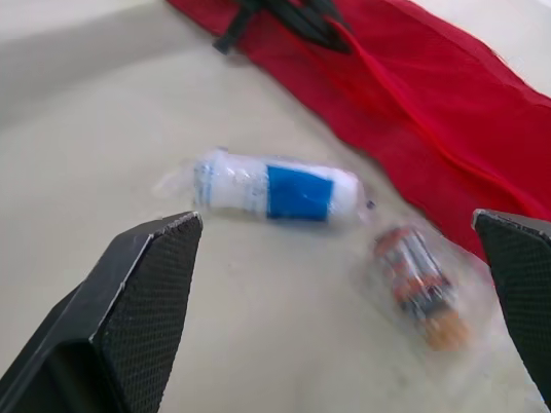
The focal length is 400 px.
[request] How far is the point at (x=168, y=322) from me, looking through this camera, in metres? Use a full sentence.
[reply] Looking through the camera, the point at (x=168, y=322) is about 0.082 meters away.
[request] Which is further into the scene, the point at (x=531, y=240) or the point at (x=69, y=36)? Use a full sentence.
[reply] Comparing the point at (x=531, y=240) with the point at (x=69, y=36), the object at greater depth is the point at (x=69, y=36).
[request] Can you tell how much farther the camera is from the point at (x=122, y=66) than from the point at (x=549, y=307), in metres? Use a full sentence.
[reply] The difference in camera distance, the point at (x=122, y=66) minus the point at (x=549, y=307), is 0.220 meters.
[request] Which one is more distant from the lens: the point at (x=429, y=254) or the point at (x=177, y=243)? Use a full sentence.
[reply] Between the point at (x=177, y=243) and the point at (x=429, y=254), the one that lies farther from the camera is the point at (x=429, y=254).
